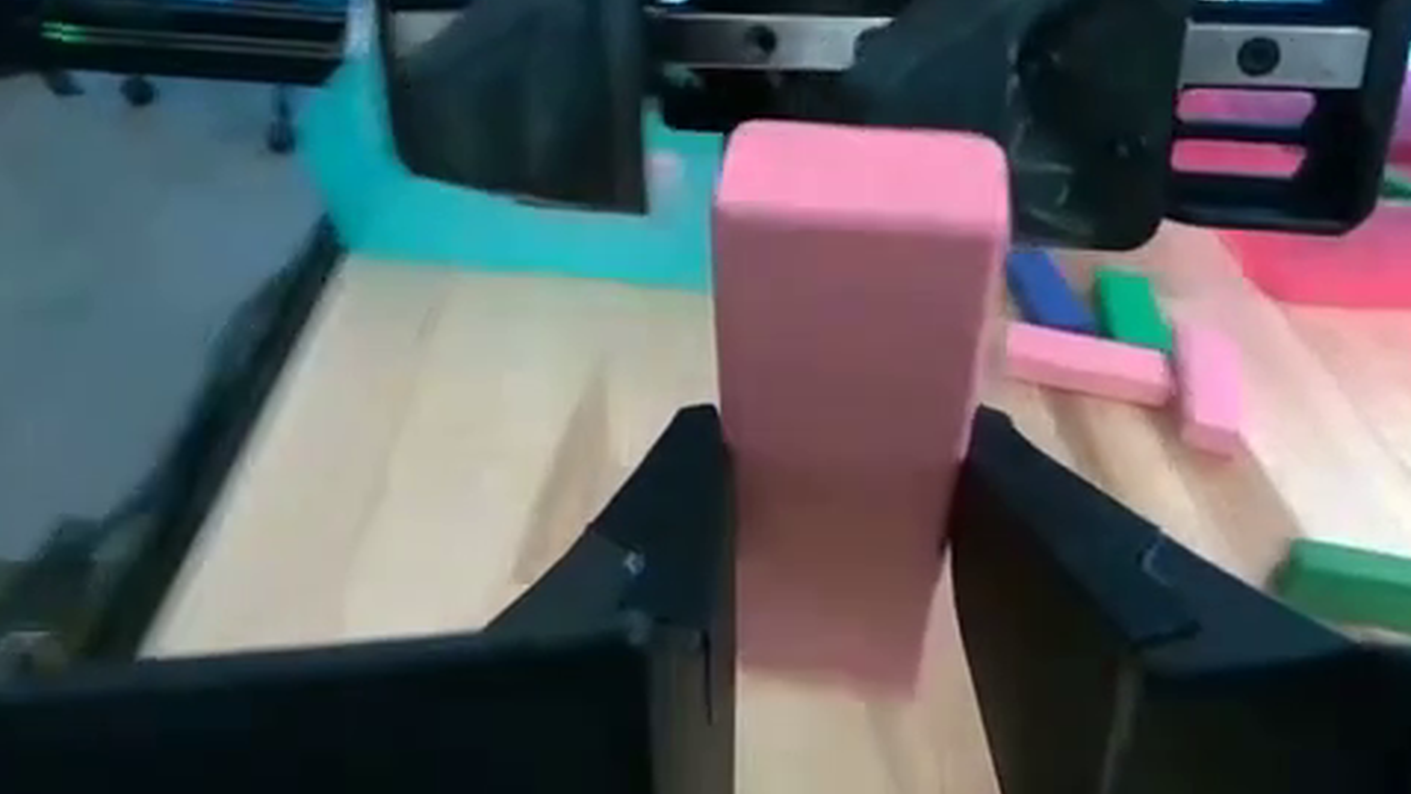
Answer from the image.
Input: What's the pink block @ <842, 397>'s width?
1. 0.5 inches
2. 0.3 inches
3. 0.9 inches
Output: 3
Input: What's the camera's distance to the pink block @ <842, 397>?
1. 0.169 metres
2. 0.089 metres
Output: 2
